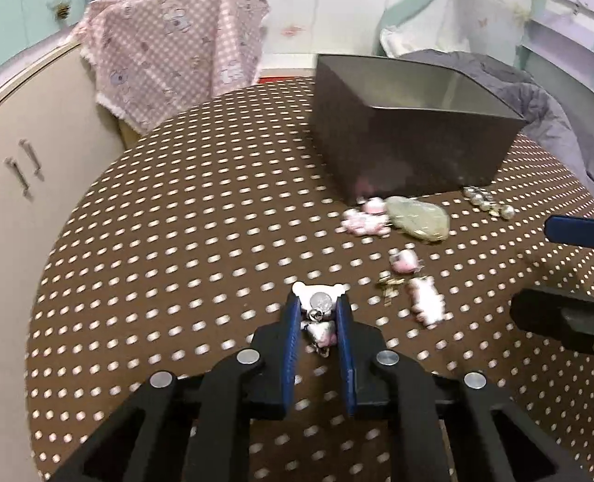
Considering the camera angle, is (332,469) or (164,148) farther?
(164,148)

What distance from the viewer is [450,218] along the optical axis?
0.565 ft

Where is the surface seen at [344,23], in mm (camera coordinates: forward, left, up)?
(1230, -236, 1197)

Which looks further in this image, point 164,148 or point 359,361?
point 164,148

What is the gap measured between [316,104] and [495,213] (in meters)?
0.155

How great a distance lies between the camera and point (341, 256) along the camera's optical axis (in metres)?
0.150

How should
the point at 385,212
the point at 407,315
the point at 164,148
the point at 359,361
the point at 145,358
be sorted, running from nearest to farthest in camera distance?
the point at 359,361
the point at 145,358
the point at 407,315
the point at 385,212
the point at 164,148

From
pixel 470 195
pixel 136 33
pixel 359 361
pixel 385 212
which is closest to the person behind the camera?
pixel 359 361

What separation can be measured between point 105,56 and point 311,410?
1033mm

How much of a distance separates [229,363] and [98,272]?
4.31 inches

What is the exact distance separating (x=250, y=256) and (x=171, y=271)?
4.4 centimetres

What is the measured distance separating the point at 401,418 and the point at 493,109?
235 mm

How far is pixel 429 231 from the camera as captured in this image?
0.155 meters

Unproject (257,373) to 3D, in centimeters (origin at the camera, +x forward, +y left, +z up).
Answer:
(7.6, 1.2, -3.8)

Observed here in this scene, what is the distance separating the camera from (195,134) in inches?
8.54

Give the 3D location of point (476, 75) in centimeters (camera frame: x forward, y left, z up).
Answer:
(99.7, -83.9, 79.0)

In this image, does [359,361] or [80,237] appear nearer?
[359,361]

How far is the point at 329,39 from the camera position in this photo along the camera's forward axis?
4.284 ft

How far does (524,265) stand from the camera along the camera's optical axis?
149 millimetres

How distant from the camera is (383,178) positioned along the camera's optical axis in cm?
16.0

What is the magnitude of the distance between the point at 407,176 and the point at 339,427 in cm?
14.3

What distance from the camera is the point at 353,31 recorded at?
1.269 metres

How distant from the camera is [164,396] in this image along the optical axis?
0.061 metres
